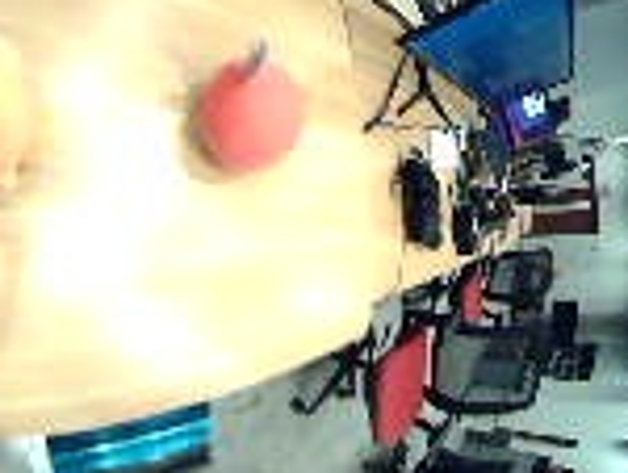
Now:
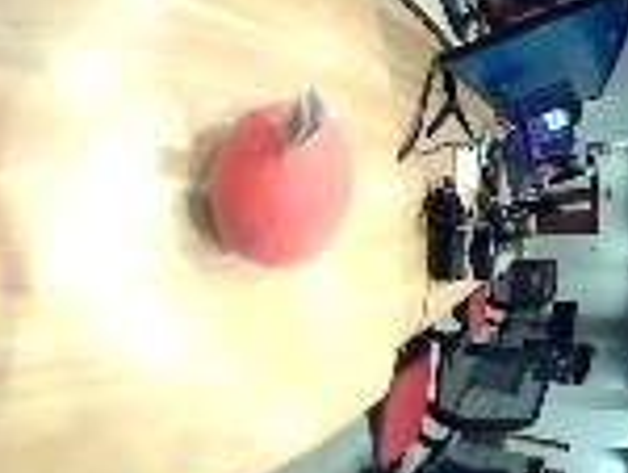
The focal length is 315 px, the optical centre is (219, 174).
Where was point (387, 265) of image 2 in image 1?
[356, 211]
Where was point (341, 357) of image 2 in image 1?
[316, 282]
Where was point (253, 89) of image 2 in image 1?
[228, 51]
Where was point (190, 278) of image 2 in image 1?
[185, 185]
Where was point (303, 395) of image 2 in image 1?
[283, 309]
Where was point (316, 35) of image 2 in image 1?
[284, 22]
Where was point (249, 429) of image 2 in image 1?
[235, 329]
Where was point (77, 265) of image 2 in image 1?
[104, 165]
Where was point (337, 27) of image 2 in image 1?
[303, 16]
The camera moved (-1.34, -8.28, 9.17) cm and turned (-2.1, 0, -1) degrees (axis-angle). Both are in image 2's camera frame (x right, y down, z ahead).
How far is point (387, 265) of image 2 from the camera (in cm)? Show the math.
Match in image 1: (356, 211)
Lens distortion: too large to triangulate
Depth: about 39.7 cm
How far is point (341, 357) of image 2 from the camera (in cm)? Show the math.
Match in image 1: (316, 282)
Lens distortion: too large to triangulate
Depth: about 33.3 cm
